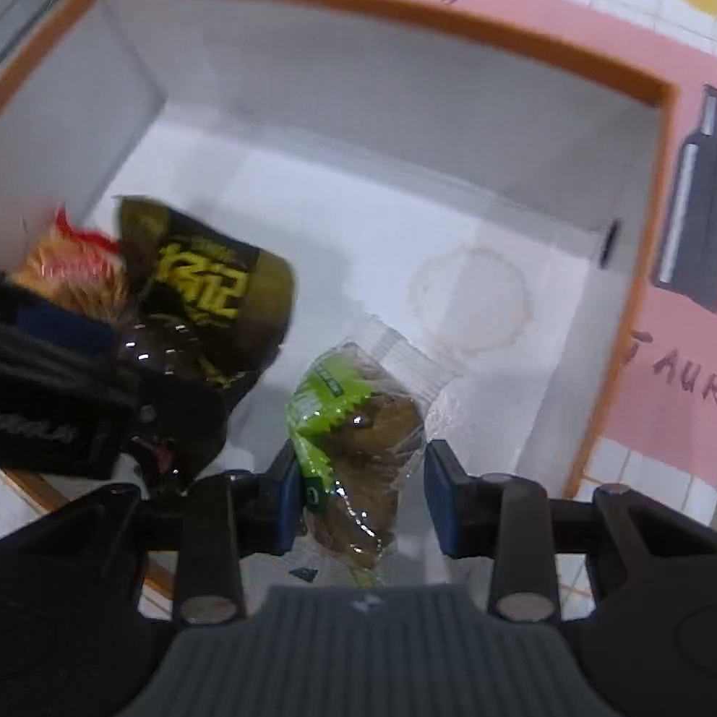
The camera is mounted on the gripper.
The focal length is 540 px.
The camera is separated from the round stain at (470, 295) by 0.258 metres.
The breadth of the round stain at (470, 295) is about 0.055 metres.
